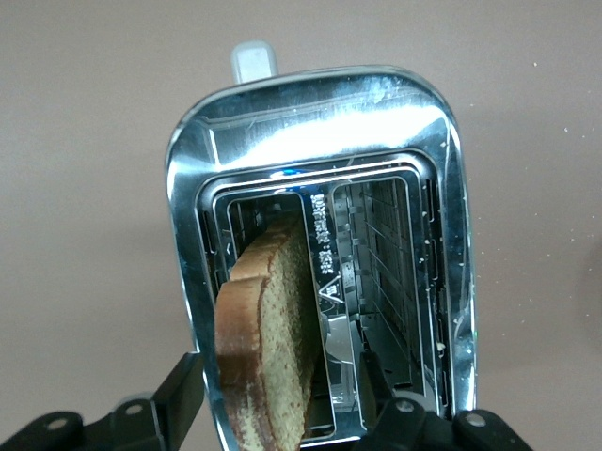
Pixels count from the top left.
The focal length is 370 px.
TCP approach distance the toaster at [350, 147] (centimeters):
2
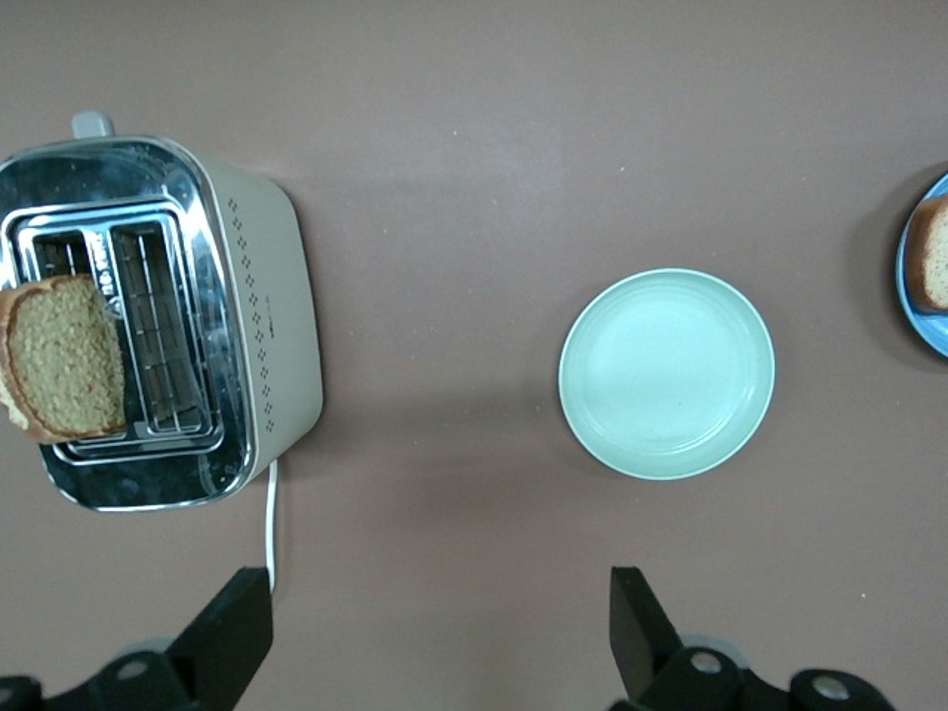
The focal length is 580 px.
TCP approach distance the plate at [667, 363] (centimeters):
39
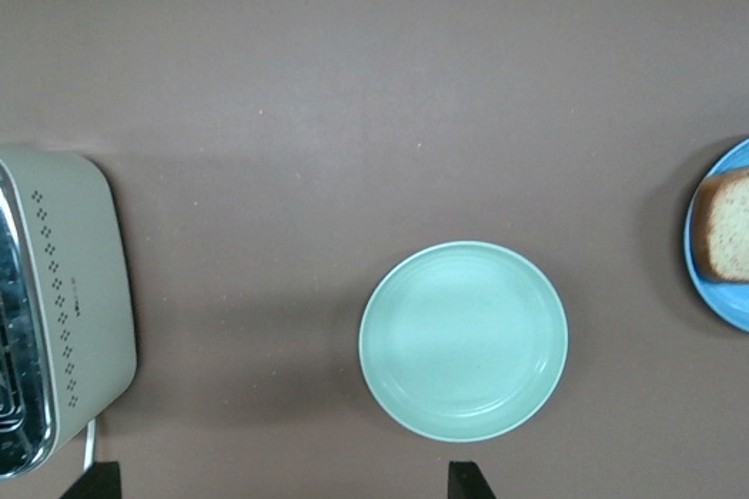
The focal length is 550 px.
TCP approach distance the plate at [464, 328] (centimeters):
38
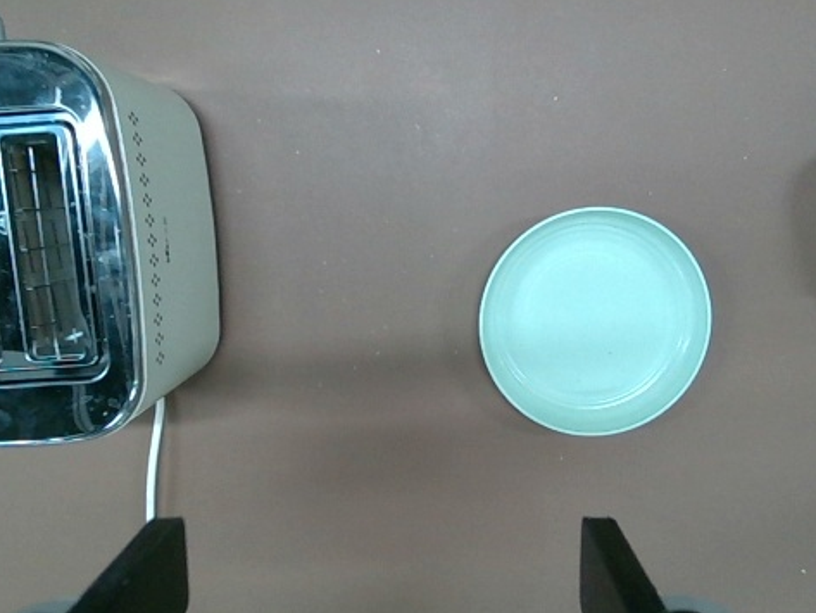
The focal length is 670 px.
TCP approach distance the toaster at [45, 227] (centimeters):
28
